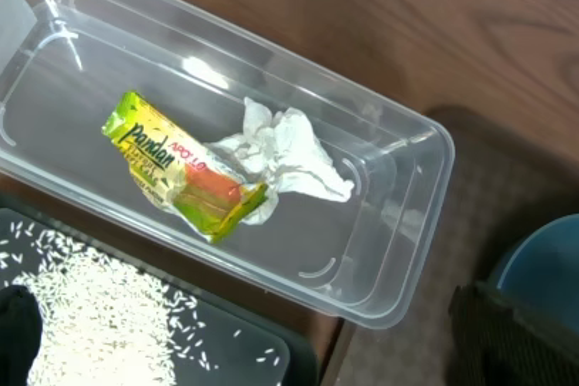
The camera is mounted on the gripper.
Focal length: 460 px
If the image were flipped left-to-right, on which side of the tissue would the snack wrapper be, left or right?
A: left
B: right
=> B
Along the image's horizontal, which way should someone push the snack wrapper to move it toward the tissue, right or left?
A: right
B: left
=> A
